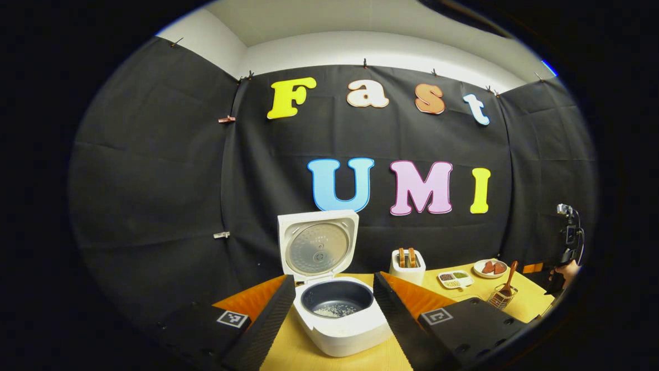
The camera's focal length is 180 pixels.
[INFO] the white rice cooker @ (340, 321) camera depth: 266 mm
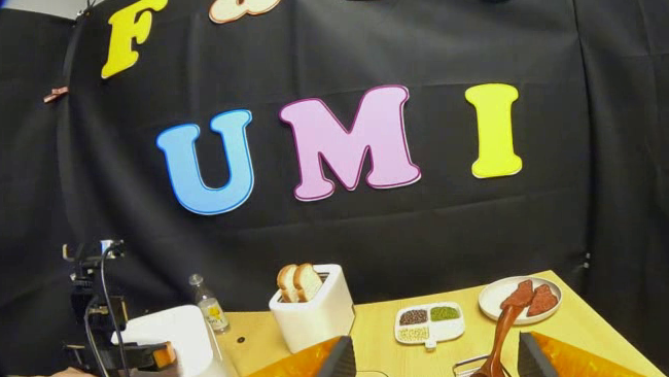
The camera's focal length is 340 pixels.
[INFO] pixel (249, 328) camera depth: 863 mm
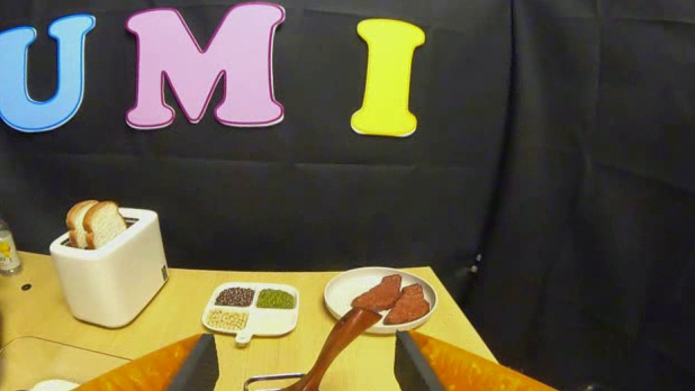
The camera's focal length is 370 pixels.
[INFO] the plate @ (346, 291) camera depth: 662 mm
